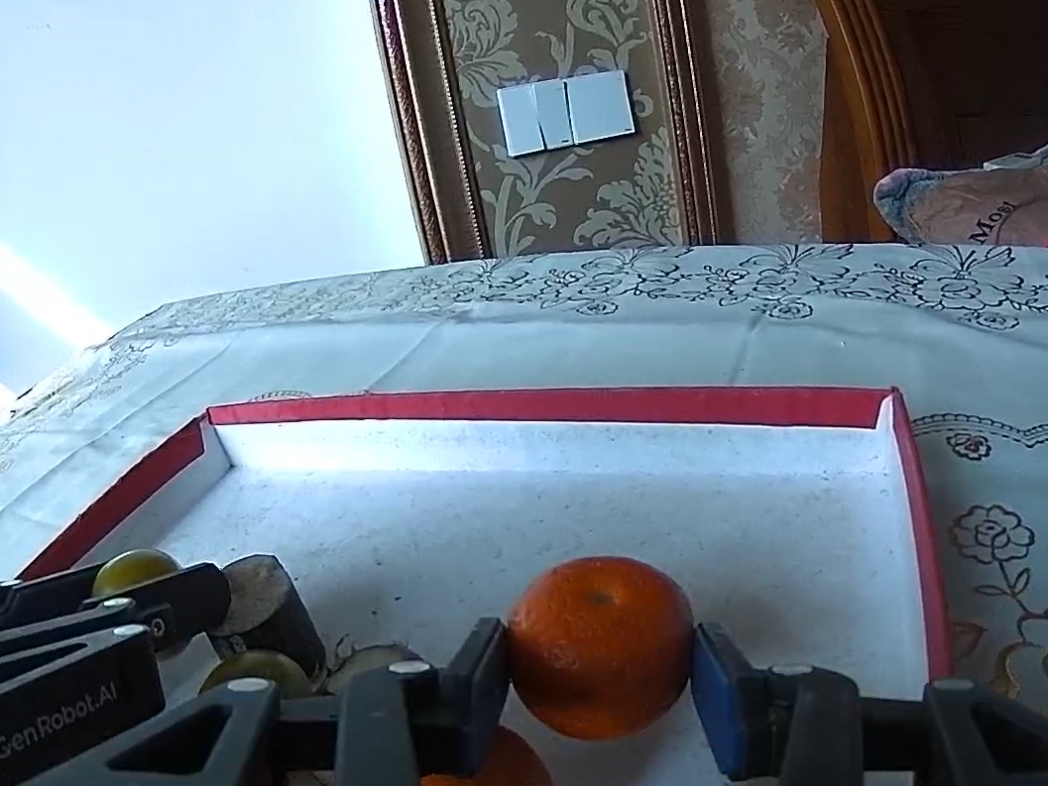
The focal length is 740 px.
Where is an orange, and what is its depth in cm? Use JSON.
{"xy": [600, 631], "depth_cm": 13.2}
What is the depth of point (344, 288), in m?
0.626
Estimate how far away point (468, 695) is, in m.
0.100
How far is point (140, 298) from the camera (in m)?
0.823
